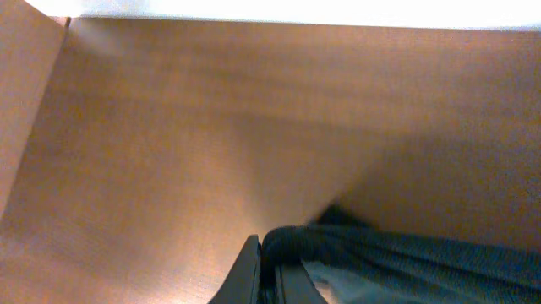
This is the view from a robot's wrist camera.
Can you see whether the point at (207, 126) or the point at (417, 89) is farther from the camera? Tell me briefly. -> The point at (207, 126) is deeper.
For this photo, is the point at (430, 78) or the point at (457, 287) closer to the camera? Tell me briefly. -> Going with the point at (457, 287).
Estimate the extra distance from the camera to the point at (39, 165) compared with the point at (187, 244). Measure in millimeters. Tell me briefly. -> It's 87 mm deeper.
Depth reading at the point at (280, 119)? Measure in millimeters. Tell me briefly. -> It's roughly 385 mm from the lens.
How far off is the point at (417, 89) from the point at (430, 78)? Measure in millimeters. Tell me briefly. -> I get 23 mm.
